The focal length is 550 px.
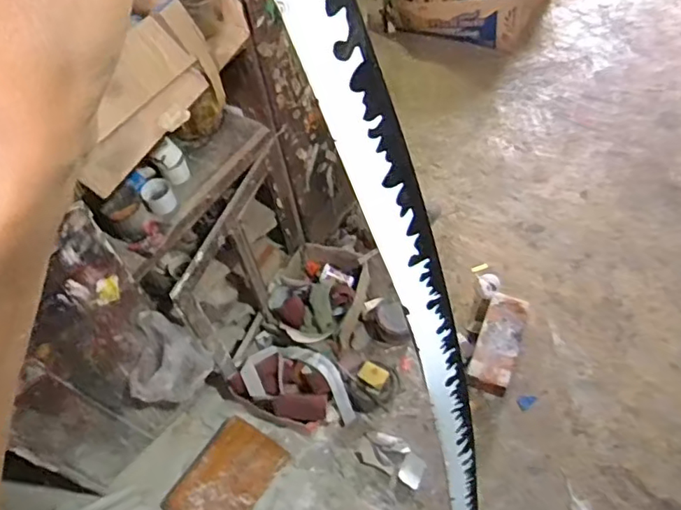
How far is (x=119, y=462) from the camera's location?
1.404 metres

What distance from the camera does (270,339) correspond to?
164.1cm

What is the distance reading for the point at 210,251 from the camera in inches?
50.03

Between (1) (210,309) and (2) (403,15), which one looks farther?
(2) (403,15)

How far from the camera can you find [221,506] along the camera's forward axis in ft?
4.548

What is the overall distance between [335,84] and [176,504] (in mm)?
1475

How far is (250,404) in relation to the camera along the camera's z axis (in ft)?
5.208

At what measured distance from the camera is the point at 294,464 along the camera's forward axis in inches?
61.12

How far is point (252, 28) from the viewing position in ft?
3.913

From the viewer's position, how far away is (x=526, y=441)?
1567 mm

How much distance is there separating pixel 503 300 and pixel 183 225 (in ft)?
3.248

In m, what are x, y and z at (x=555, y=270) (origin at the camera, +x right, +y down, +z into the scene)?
(0.756, 0.053, 1.918)

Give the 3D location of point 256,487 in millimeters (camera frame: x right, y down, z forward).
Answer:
(-216, 603, 1412)

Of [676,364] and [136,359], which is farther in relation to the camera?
[676,364]

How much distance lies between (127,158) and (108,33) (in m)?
1.004

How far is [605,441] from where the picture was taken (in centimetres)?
159.5

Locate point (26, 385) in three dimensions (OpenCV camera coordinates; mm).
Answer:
(-599, 250, 1043)

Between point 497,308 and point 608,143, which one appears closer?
point 497,308

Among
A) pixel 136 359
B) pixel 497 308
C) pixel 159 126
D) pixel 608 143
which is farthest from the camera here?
pixel 608 143

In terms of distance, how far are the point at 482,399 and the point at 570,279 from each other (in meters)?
0.585

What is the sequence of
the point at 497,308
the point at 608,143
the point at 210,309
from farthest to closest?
the point at 608,143 > the point at 497,308 > the point at 210,309

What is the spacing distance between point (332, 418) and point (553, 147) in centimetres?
144.8

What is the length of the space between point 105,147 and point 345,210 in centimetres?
99.8
